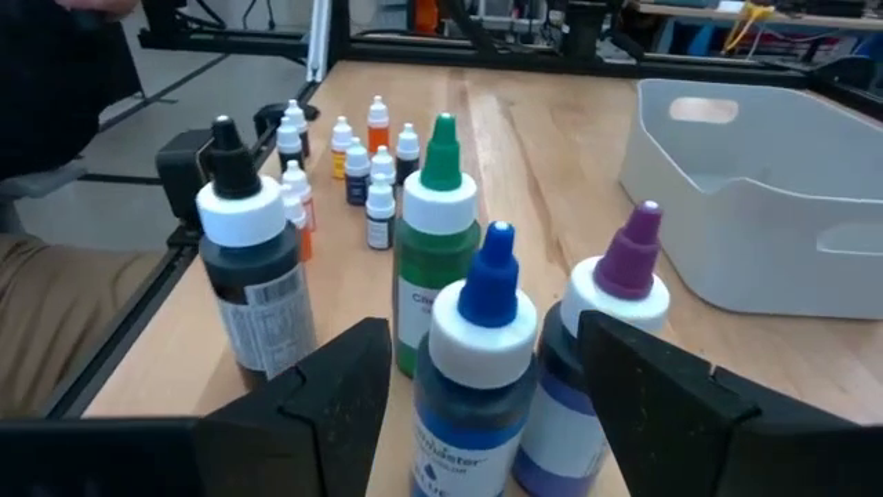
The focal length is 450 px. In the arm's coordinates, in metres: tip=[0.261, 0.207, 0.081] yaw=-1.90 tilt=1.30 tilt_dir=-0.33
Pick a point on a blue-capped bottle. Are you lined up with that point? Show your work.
Blue-capped bottle: pixel (475, 366)
Where the gripper would land if it went straight down: (486, 327)
Error right in the image: about -0.003 m
Error up in the image: about -0.007 m
Image right, in the arm's axes = (cos(yaw), sin(yaw)) = (cos(-1.90), sin(-1.90)) = (-0.323, -0.946)
Image up, in the arm's axes = (-sin(yaw), cos(yaw)) = (0.946, -0.323)
Move = error right * image right + error up * image up = -0.003 * (-0.323, -0.946) + (-0.007) * (0.946, -0.323) = (-0.006, 0.005) m
New position = tip + move = (0.261, 0.207) + (-0.006, 0.005) = (0.255, 0.212) m
Distance to move = sqrt((-0.006)^2 + 0.005^2) = 0.008 m
Lined up (within 0.02 m)? 0.008 < 0.02, so yes
